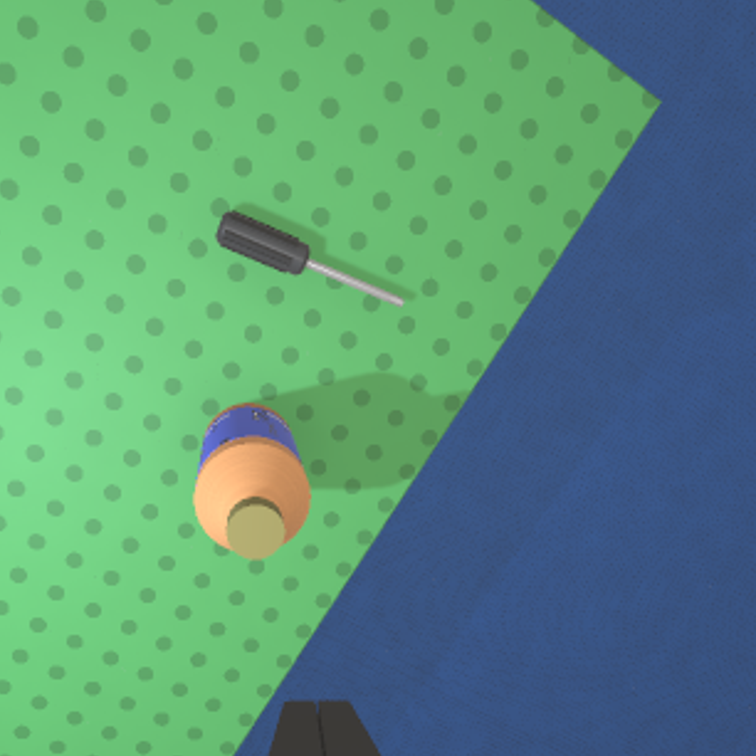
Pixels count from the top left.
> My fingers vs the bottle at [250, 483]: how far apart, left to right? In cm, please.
left by 2.0 centimetres
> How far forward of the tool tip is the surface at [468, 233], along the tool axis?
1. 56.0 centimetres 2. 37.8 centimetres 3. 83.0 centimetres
2
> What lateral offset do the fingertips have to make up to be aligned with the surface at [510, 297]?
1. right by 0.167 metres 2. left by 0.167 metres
1
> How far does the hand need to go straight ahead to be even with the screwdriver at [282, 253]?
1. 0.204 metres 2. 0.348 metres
2
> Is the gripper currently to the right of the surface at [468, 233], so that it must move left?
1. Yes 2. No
2
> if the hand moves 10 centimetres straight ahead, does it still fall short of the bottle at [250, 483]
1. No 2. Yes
2
